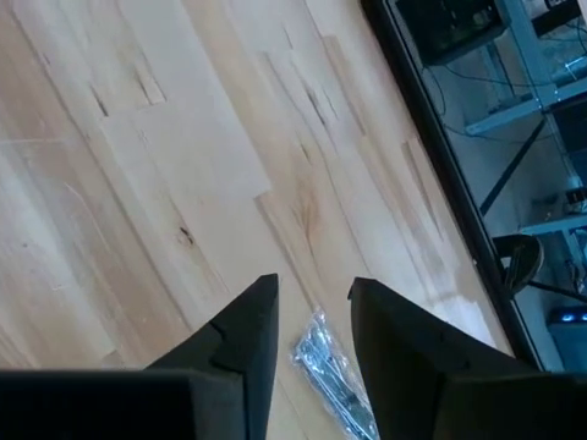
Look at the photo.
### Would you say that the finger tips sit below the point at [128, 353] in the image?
no

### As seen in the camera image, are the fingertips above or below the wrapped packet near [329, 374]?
above

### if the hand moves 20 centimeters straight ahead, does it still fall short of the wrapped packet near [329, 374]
no

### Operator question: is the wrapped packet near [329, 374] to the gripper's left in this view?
no

